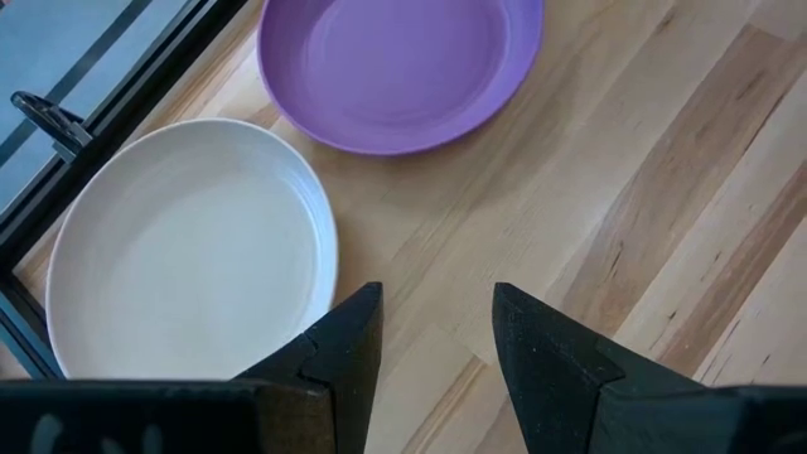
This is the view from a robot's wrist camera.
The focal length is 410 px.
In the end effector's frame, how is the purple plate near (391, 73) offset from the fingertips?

2.1 cm to the left, 6.1 cm up and 21.5 cm forward

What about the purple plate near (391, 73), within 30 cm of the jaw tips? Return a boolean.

true

